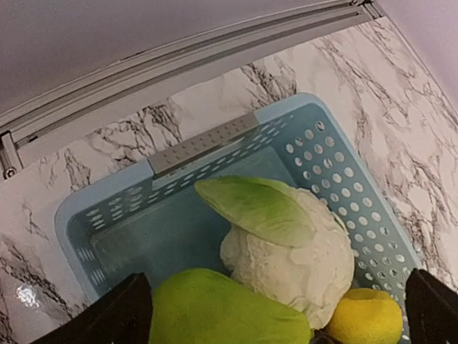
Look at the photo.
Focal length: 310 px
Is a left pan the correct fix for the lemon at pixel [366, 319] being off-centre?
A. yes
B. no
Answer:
B
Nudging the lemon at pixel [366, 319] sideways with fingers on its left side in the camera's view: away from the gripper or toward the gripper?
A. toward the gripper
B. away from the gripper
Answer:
B
